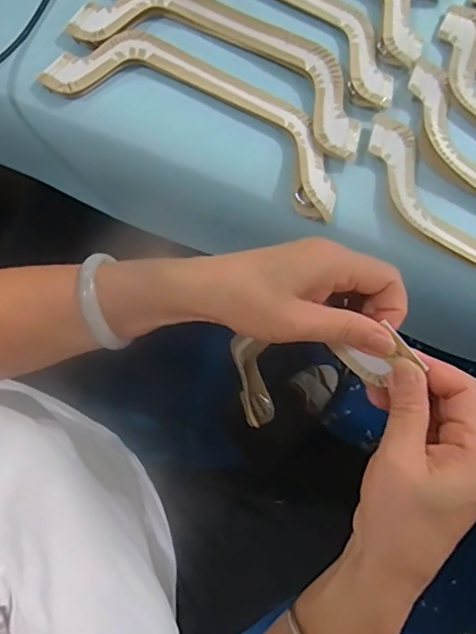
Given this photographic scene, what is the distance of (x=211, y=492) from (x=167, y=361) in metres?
0.21

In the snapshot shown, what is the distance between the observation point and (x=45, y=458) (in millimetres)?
265

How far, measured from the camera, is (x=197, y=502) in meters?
0.76

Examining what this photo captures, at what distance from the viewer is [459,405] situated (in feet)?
0.94

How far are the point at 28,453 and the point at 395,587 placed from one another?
206 millimetres

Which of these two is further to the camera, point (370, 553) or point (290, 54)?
point (290, 54)

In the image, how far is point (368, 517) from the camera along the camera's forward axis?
288 mm

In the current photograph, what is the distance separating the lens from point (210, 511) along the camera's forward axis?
2.482 ft

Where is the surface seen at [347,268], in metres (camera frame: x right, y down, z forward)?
(0.062, -0.028, 0.294)

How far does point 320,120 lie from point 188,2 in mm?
161

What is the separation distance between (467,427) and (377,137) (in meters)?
0.25

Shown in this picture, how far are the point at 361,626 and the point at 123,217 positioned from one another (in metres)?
0.39

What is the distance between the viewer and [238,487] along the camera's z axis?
0.77 m

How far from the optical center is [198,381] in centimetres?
82.0

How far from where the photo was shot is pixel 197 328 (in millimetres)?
827

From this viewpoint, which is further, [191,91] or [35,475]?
[191,91]

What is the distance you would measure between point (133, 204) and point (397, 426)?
1.032 feet

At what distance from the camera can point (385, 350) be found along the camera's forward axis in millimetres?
298

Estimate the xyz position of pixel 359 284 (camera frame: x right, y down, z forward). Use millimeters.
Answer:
(70, -20, 300)

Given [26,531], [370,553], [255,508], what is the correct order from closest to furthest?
[26,531], [370,553], [255,508]

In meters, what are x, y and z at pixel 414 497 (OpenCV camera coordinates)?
(0.091, 0.093, 0.274)

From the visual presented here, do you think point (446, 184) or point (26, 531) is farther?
point (446, 184)

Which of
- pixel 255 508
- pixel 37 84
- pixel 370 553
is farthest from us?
pixel 255 508
